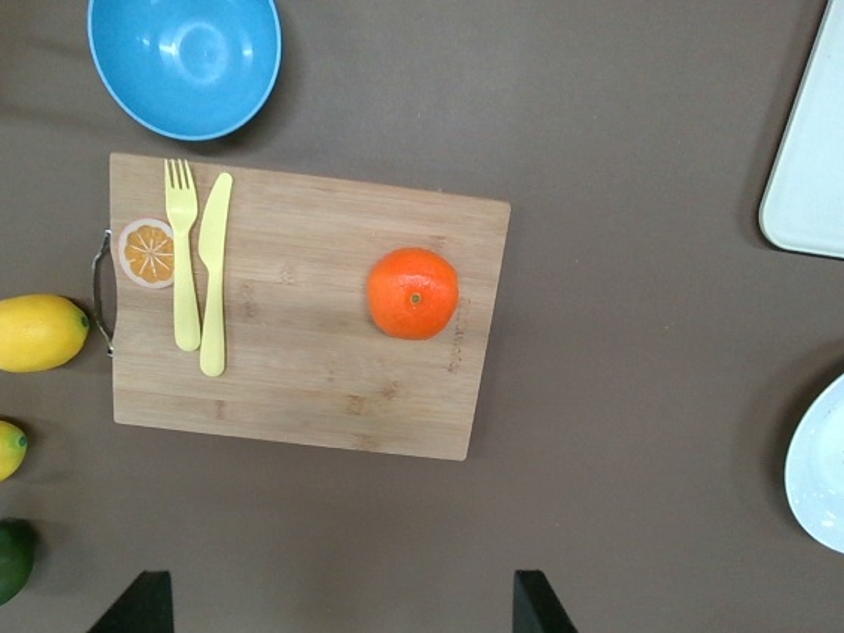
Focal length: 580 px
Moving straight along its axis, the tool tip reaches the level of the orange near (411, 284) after 28.5 centimeters.
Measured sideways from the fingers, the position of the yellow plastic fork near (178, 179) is 15.4 centimeters left.
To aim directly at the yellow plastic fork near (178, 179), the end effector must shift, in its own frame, up.
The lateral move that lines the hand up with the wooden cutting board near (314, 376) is 5.0 centimeters left.
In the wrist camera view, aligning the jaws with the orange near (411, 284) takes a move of 3.3 centimeters right and 9.9 centimeters up.
